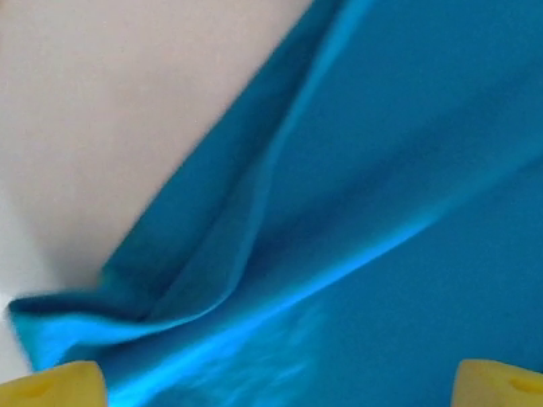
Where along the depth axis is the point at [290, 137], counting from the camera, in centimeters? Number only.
18.6
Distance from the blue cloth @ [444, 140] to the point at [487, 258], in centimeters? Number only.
5.3
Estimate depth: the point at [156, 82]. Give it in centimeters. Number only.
17.7
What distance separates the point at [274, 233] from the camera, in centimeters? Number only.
19.3
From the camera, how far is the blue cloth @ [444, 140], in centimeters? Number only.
20.0
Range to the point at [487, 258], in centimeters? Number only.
21.4
